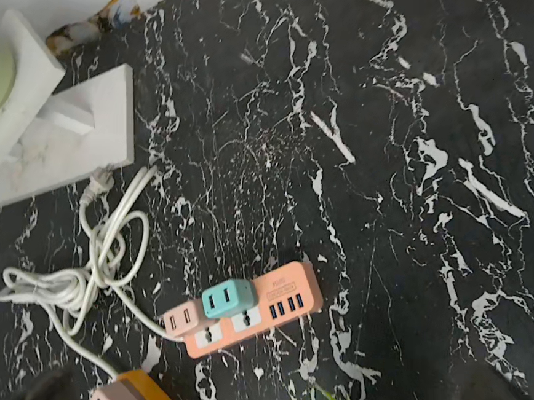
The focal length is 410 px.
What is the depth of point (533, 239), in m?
0.38
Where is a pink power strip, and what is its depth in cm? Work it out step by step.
Pixel: (284, 288)
Edge pixels: (185, 334), (316, 281)
Size in pixels = sqrt((316 - 185)^2 + (334 - 281)^2) = 141 px
True size: about 14.9 cm
Depth = focal length * true size / size in pixels = 410 * 14.9 / 141 = 43.3 cm
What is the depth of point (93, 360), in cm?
52.8
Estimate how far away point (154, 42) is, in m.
0.66
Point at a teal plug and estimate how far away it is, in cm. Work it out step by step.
Pixel: (227, 298)
Edge pixels: (204, 306), (254, 290)
Size in pixels = sqrt((254 - 204)^2 + (306 - 290)^2) = 52 px
True size: about 5.2 cm
Depth = focal length * true size / size in pixels = 410 * 5.2 / 52 = 41.0 cm
